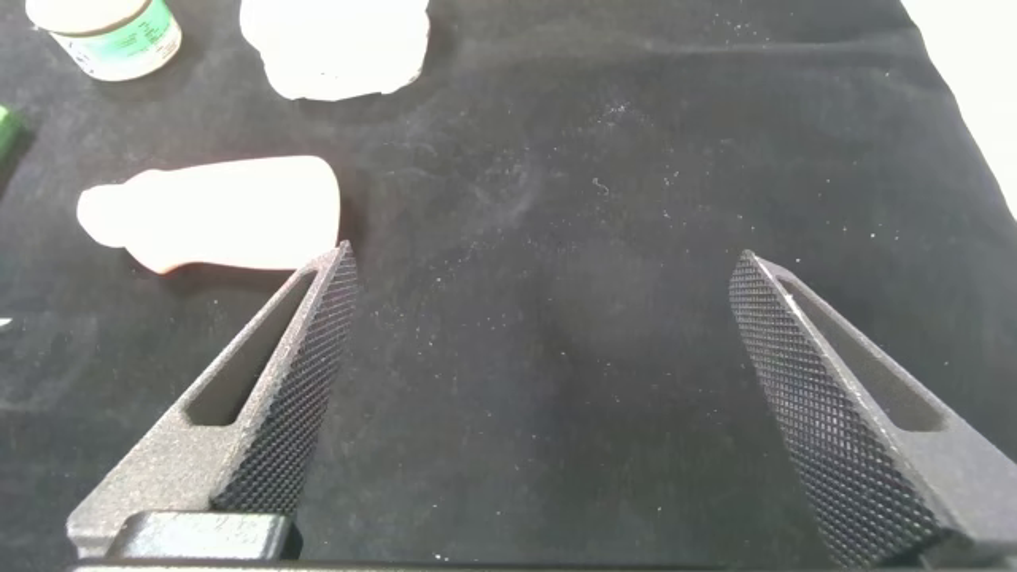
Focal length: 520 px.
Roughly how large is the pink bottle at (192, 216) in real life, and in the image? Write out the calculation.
True size ≈ 12.6 cm
Edges: (78, 220), (340, 211)
Size in the image = sqrt((340 - 78)^2 + (220 - 211)^2) = 262 px
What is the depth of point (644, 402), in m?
0.21
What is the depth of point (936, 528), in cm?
6.8
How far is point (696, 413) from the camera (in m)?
0.21
